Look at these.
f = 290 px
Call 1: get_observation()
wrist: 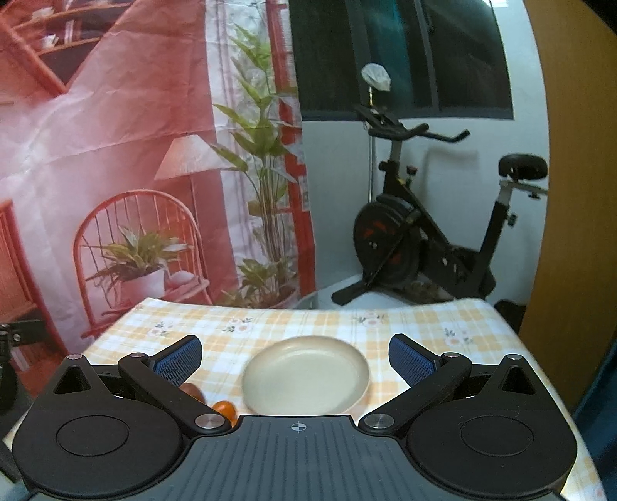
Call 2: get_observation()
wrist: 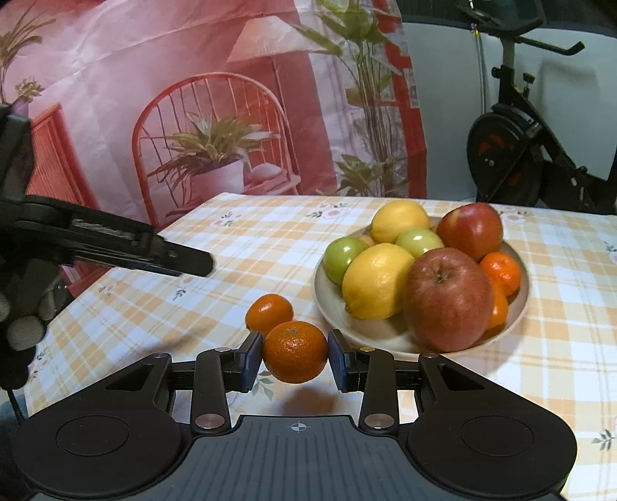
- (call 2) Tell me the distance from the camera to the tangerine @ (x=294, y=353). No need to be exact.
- 12 centimetres
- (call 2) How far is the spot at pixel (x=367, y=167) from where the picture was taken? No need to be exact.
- 84 centimetres
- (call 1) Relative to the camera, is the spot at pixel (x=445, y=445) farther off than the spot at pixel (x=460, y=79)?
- no
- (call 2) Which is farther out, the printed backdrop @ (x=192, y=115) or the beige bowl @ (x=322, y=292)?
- the printed backdrop
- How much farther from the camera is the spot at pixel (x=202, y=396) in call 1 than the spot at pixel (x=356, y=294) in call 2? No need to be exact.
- 16 centimetres
